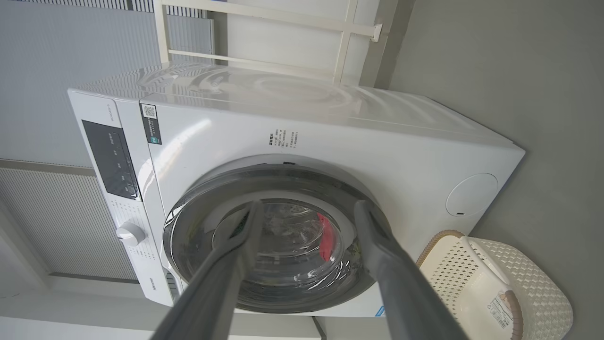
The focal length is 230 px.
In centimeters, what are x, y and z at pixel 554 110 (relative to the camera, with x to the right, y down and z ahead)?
(42.2, -10.0, 36.1)

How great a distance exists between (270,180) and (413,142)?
0.772ft

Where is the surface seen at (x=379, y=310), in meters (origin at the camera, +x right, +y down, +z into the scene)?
(0.215, 0.394, 0.633)

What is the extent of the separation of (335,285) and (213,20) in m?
1.003

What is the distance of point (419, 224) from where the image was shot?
462 millimetres

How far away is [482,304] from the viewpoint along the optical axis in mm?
466

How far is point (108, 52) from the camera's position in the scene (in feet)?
2.802

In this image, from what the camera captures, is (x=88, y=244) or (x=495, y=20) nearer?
(x=495, y=20)

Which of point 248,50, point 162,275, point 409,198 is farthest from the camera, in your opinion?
point 248,50

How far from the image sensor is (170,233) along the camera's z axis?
0.411 metres

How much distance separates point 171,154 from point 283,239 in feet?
1.088

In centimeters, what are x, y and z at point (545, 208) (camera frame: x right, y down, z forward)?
(40.8, 6.4, 36.6)

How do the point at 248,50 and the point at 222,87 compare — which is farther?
the point at 248,50

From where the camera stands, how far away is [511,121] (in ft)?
1.408

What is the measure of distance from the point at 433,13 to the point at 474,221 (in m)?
0.639

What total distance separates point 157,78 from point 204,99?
0.512 feet

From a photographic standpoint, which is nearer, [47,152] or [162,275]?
[162,275]

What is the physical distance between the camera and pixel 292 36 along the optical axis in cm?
90.9

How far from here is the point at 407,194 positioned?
0.421 metres

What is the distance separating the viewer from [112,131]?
1.190 ft

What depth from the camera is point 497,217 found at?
443 millimetres

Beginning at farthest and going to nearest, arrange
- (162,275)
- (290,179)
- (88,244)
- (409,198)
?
(88,244) > (162,275) > (409,198) > (290,179)

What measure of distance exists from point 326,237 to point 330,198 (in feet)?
0.699
